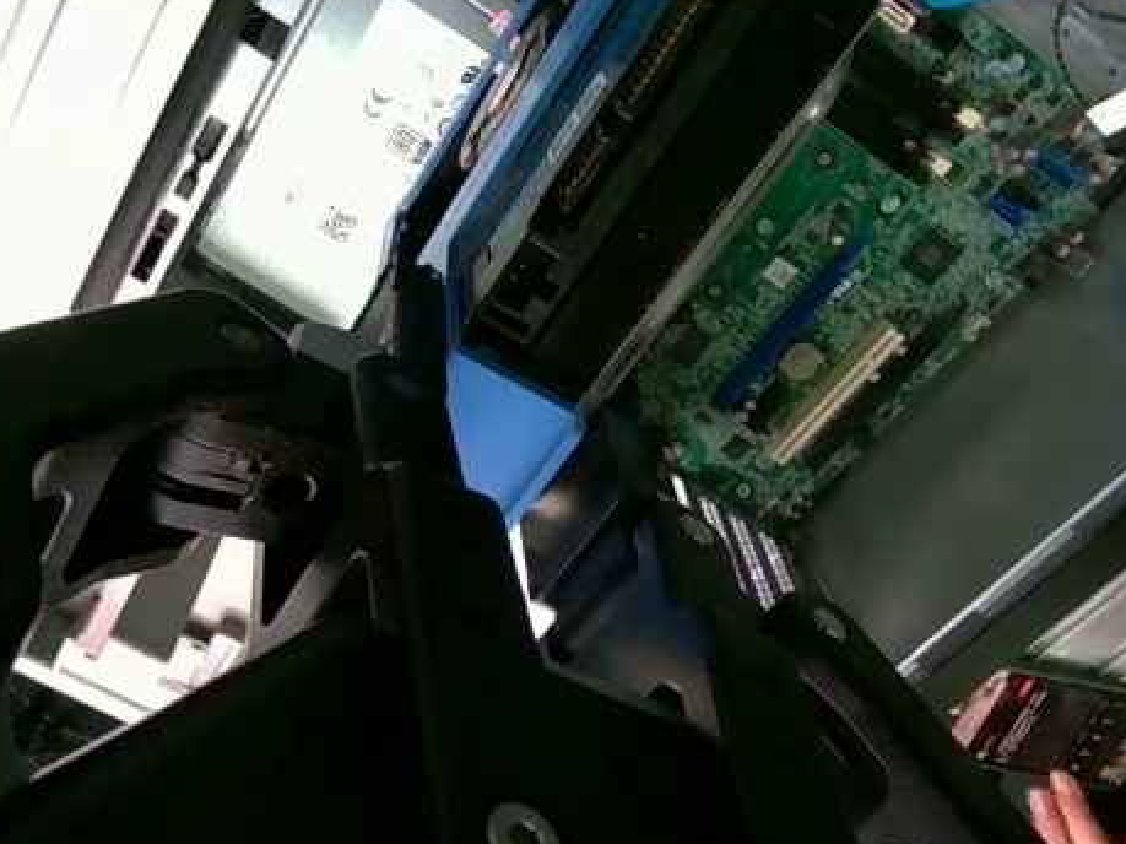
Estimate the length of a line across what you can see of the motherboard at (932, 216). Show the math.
Physical span ≈ 24.5 cm
Edges: (738, 504), (1039, 59)
Span in pixels = √((1039 - 738)² + (504 - 59)²) = 537 px
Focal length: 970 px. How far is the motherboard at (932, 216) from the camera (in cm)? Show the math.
Depth = focal length · physical span / span in pixels = 970 · 24.5 / 537 = 44.3 cm
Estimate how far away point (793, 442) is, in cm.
49.3
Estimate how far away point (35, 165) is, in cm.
47.2
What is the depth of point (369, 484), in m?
0.097
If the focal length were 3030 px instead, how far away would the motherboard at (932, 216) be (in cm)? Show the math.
Depth = focal length · physical span / span in pixels = 3030 · 24.5 / 537 = 138.2 cm
